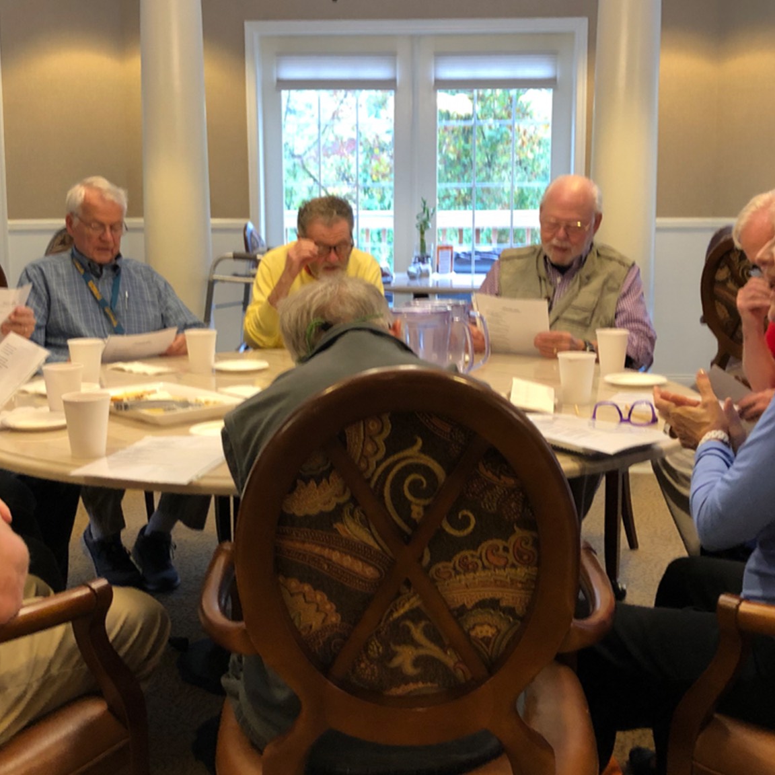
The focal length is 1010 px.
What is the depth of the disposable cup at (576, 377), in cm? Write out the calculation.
Opposite edges: (576, 351), (576, 405)
Actual size ≈ 11.4 cm
Size in pixels = 405 - 351 = 54 px
Depth = focal length · actual size / size in pixels = 1010 · 11.4 / 54 = 213.2 cm
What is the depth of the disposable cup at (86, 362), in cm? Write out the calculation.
Opposite edges: (86, 337), (86, 383)
Actual size ≈ 10.5 cm
Size in pixels = 383 - 337 = 46 px
Depth = focal length · actual size / size in pixels = 1010 · 10.5 / 46 = 230.5 cm
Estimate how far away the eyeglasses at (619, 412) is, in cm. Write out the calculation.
Opposite edges: (591, 412), (656, 412)
Actual size ≈ 12.8 cm
Size in pixels = 656 - 591 = 65 px
Depth = focal length · actual size / size in pixels = 1010 · 12.8 / 65 = 198.9 cm
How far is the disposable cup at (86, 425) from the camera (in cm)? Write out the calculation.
Opposite edges: (86, 391), (86, 460)
Actual size ≈ 11.5 cm
Size in pixels = 460 - 391 = 69 px
Depth = focal length · actual size / size in pixels = 1010 · 11.5 / 69 = 168.3 cm
